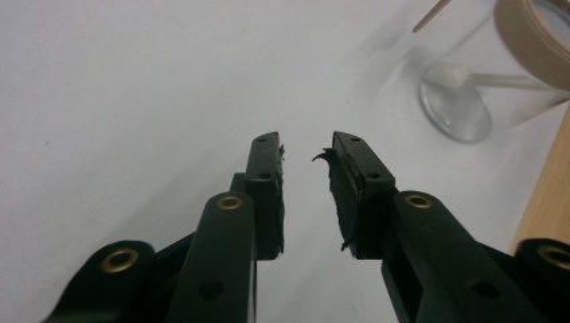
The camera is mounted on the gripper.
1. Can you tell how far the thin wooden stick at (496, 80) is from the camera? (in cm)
The camera is 19.1 centimetres from the thin wooden stick at (496, 80).
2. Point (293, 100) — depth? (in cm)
21.5 centimetres or so.
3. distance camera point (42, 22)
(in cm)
It's roughly 18.8 centimetres from the lens.
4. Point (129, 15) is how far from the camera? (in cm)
That's 20.7 centimetres.
